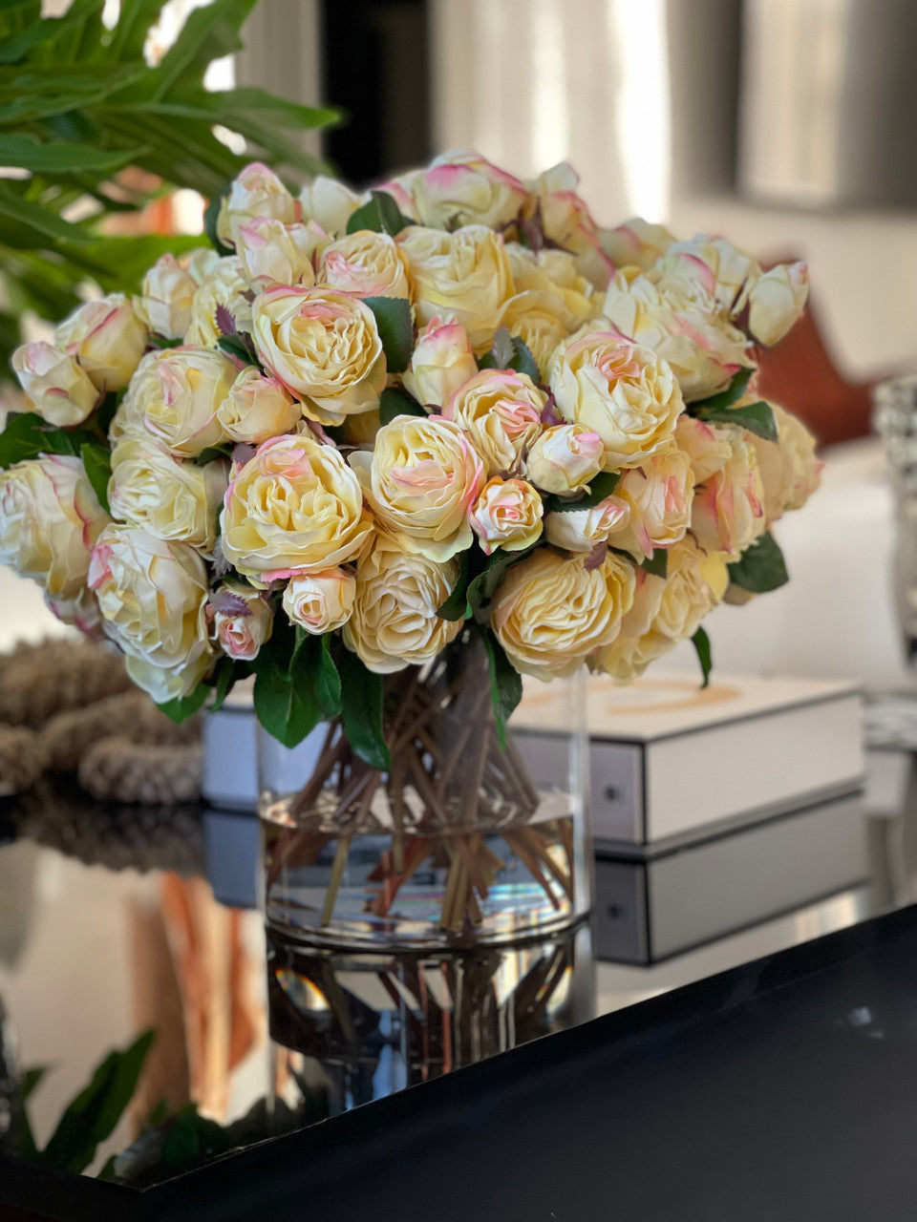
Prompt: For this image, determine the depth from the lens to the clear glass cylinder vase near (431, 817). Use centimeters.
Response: Approximately 134.5 centimeters.

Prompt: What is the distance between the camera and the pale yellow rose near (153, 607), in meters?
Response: I'd say 1.212 meters.

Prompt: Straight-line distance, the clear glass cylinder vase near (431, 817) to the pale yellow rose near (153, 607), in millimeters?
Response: It's about 233 millimeters.

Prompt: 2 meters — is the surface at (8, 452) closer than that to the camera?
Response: Yes.

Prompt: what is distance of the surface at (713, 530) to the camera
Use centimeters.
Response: 125.3 centimeters.

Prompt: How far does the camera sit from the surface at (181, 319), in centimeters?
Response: That's 130.7 centimeters.

